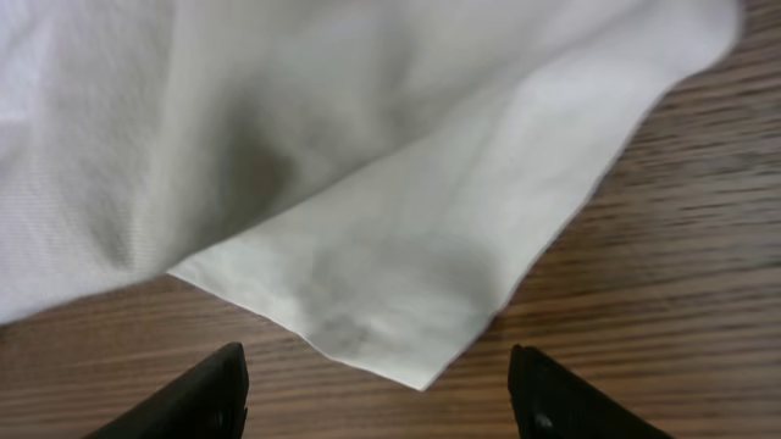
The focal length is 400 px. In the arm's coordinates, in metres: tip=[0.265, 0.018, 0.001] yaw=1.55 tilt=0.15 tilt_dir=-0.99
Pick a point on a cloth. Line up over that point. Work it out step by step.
Cloth: pixel (337, 156)
Where the gripper would land: (393, 318)
Gap right in the picture ≈ -0.013 m
Gap up in the picture ≈ 0.047 m
Picture right, in the arm's axes = (cos(yaw), sin(yaw)) = (cos(1.55), sin(1.55)) = (0.021, 1.000)
Picture up, in the arm's axes = (-sin(yaw), cos(yaw)) = (-1.000, 0.021)
Move = gap right × picture right + gap up × picture up = -0.013 × (0.021, 1.000) + 0.047 × (-1.000, 0.021) = (-0.047, -0.012) m
New position = tip + move = (0.265, 0.018) + (-0.047, -0.012) = (0.218, 0.006) m
Length of the move = √((-0.047)² + (-0.012)²) = 0.049 m
Lined up before the move (within 0.02 m)? 0.049 ≥ 0.02, so no
